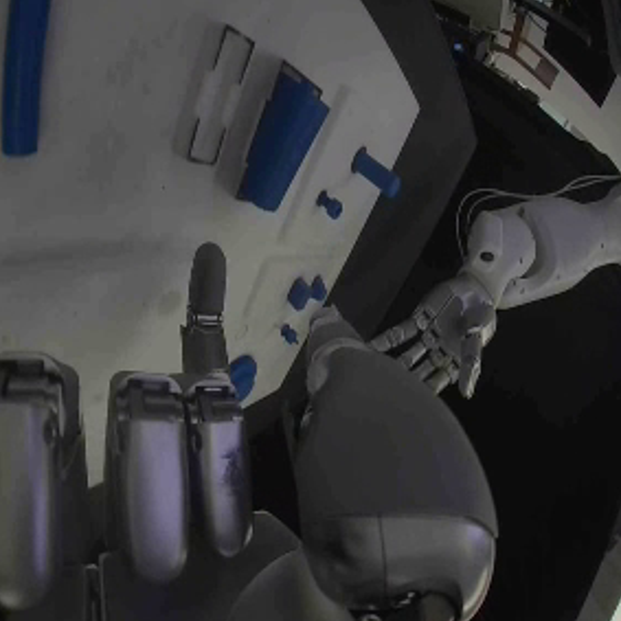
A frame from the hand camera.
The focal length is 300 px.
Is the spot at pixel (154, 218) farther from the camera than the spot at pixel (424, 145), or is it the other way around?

The spot at pixel (424, 145)

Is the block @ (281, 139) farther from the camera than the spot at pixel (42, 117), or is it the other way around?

The block @ (281, 139)

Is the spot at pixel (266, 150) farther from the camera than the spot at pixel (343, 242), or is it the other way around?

The spot at pixel (343, 242)

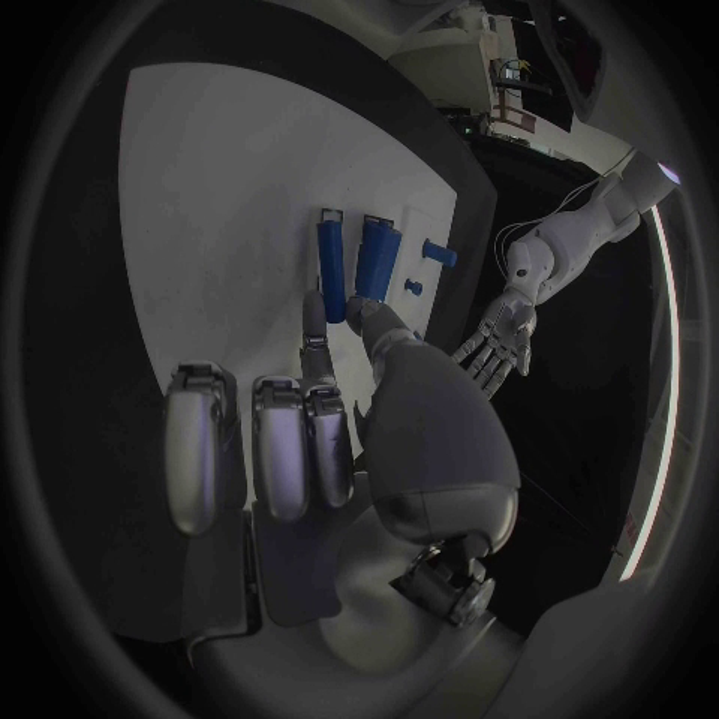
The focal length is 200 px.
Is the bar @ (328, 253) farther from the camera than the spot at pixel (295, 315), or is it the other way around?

The spot at pixel (295, 315)

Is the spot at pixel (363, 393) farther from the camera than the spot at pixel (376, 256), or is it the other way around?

The spot at pixel (363, 393)

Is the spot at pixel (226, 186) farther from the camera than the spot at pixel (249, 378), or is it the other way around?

The spot at pixel (249, 378)

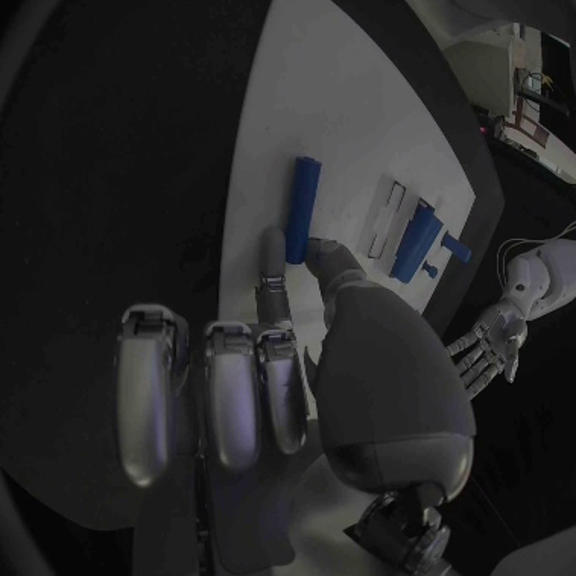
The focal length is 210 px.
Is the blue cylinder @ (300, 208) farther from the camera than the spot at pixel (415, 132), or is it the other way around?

The spot at pixel (415, 132)

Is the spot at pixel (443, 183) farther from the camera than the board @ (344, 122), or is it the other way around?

The spot at pixel (443, 183)

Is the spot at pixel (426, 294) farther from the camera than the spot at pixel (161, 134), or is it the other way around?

The spot at pixel (426, 294)

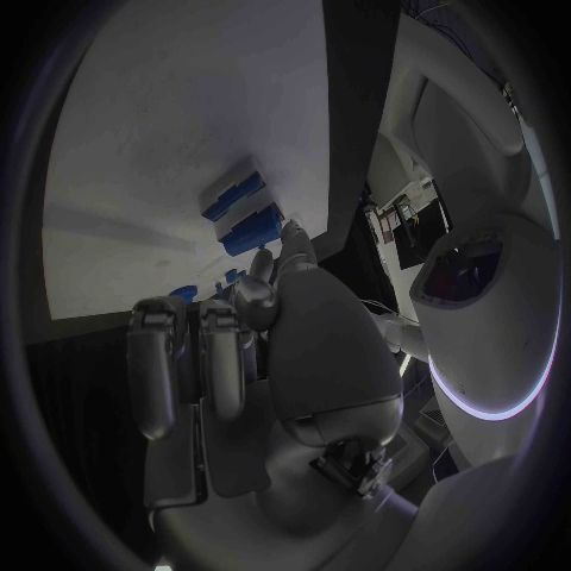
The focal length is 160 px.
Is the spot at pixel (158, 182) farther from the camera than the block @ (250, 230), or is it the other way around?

The block @ (250, 230)

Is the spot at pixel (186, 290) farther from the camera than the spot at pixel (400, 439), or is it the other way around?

The spot at pixel (400, 439)

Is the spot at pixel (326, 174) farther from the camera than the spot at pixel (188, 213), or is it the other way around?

The spot at pixel (326, 174)

